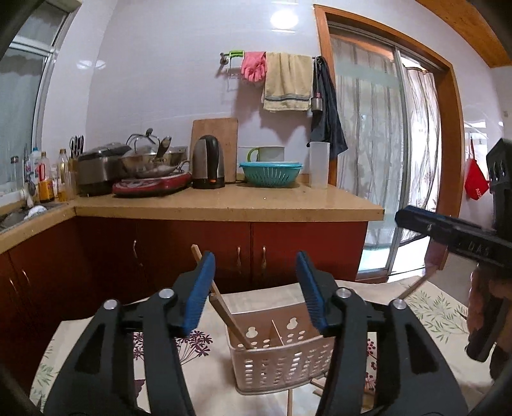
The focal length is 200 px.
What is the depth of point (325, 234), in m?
0.55
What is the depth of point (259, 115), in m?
0.99
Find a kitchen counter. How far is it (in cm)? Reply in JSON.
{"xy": [224, 205], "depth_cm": 54.9}
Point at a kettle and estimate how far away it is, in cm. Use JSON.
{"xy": [208, 163], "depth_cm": 77.4}
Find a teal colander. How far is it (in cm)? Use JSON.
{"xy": [270, 173], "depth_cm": 79.9}
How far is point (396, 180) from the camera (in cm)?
123.8
